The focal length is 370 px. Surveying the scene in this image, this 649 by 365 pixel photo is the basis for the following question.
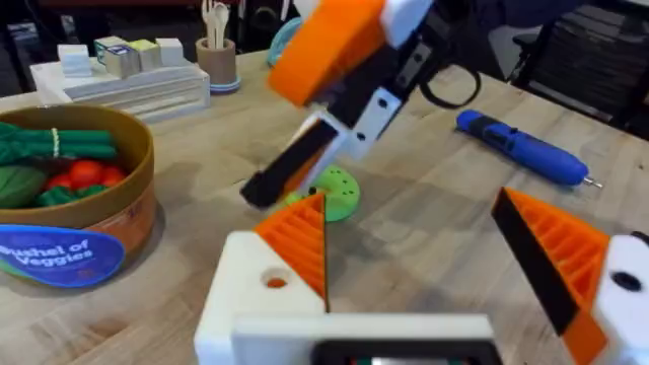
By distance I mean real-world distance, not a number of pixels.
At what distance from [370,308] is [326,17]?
0.833 ft

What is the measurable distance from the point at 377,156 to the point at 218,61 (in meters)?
0.282

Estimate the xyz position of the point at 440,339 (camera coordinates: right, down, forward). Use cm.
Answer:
(2.5, 3.2, 7.8)

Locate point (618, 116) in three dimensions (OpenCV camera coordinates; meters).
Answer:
(1.202, -0.285, 1.497)

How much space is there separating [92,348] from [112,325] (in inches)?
0.74

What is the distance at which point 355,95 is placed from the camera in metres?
0.262

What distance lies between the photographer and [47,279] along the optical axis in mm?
271

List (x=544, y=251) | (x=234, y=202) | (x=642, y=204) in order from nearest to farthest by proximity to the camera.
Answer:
(x=544, y=251) → (x=234, y=202) → (x=642, y=204)

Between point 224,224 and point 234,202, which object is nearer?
point 224,224

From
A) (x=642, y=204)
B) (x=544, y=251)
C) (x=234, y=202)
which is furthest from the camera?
(x=642, y=204)

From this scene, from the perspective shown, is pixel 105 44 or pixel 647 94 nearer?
pixel 105 44

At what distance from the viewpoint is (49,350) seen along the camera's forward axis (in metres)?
0.257

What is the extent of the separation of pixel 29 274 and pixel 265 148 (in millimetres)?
288

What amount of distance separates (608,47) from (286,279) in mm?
1867

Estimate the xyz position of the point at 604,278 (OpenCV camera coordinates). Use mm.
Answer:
(82, 27, 106)

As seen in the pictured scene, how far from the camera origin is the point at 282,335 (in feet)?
0.275

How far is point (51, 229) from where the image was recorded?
23.7 centimetres

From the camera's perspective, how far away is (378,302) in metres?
0.334

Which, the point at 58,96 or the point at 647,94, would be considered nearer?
the point at 58,96

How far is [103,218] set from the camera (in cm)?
25.7

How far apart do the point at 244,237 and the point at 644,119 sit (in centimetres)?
198.6

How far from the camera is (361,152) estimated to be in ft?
0.976

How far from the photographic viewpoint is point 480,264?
39.4cm
